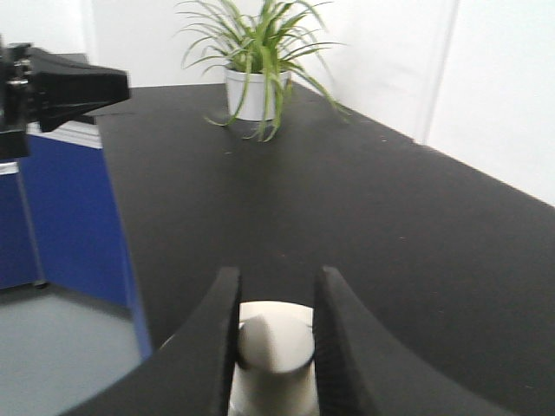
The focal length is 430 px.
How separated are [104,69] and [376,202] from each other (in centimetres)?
55.1

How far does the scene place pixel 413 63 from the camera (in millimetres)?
1065

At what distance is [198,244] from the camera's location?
0.63 m

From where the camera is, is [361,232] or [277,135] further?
[277,135]

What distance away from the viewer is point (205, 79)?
1.47 metres

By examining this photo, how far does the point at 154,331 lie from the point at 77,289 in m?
1.20

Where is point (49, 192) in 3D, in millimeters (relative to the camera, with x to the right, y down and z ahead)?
(-706, 0, 1338)

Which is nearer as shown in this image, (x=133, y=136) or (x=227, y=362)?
(x=227, y=362)

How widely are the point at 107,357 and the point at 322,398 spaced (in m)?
1.46

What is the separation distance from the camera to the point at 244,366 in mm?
103

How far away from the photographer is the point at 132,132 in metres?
1.03

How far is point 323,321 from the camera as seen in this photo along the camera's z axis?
0.10 meters

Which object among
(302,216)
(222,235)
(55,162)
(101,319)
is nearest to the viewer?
(222,235)

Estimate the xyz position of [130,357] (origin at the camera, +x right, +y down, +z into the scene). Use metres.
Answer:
(-0.468, 0.524, 1.371)

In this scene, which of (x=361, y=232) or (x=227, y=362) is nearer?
(x=227, y=362)

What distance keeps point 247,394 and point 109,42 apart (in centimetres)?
139.0

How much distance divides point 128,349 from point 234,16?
1074 mm

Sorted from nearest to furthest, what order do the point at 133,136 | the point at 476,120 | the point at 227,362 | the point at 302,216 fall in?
1. the point at 227,362
2. the point at 302,216
3. the point at 476,120
4. the point at 133,136

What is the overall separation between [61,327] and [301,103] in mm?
1099

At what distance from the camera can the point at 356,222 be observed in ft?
2.34

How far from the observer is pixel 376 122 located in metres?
1.20

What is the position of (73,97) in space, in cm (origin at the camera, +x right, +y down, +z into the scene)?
(-15.6, -7.3, 32.9)

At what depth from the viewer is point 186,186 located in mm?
792
